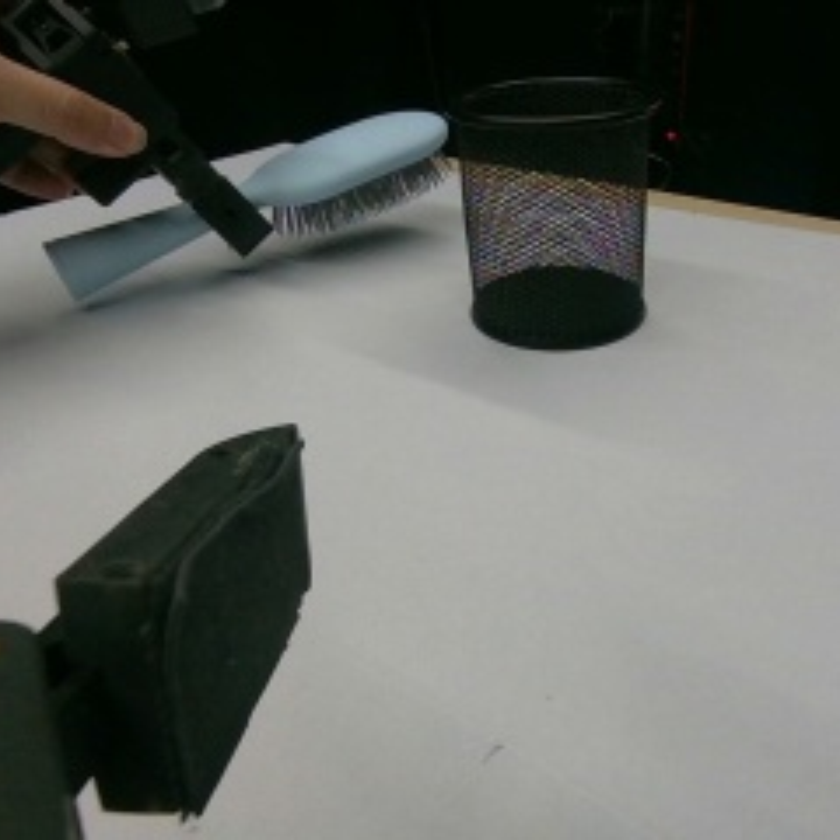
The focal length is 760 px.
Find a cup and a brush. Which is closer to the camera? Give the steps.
Cup: pixel (551, 131), depth: about 28.3 cm
Brush: pixel (365, 166), depth: about 40.6 cm
Comparison: 28.3 < 40.6
Closer to the camera: cup
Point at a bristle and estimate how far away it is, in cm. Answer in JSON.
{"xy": [306, 218], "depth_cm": 41.8}
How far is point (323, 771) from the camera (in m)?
0.17
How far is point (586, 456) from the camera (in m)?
0.27
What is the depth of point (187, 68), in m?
1.28
